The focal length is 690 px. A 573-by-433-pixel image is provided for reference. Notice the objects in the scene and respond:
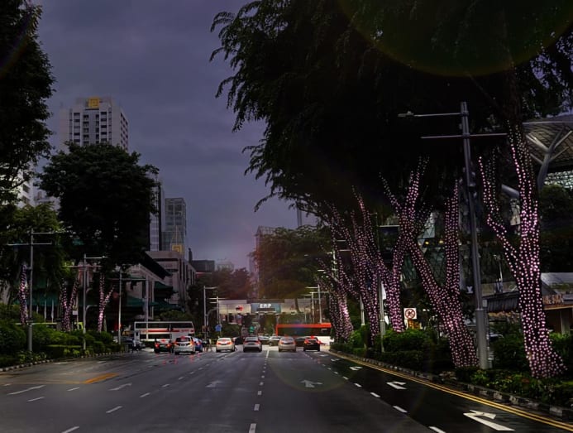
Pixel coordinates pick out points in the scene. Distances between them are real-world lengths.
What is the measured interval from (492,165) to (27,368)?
1262 inches

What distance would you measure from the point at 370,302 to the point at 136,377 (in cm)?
2012

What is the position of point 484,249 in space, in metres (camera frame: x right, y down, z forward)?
(20.88, 3.48, 72.19)

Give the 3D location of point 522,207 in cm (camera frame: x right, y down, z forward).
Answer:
(715, -27, 2073)

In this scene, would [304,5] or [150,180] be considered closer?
[304,5]

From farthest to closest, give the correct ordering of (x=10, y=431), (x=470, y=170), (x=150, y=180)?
(x=150, y=180) → (x=470, y=170) → (x=10, y=431)

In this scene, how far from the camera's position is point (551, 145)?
71625mm

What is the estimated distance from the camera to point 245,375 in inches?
1271

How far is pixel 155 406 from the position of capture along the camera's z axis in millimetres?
18875

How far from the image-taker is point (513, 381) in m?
19.9

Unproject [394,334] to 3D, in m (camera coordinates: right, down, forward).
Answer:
(6.24, 6.77, 39.53)

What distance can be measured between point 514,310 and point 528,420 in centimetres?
4512

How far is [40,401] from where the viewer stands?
20406 millimetres

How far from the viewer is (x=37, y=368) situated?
42.0 metres

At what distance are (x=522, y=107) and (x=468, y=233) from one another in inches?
1655

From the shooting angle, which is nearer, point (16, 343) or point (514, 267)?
point (514, 267)

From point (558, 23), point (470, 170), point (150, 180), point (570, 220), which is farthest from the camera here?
point (570, 220)

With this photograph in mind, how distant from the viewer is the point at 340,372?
33750mm

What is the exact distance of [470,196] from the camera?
80.2 feet

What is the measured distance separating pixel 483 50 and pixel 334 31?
7.52 meters

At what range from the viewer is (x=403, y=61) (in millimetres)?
24156

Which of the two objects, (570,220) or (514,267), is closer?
(514,267)

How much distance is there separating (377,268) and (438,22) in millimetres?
23724
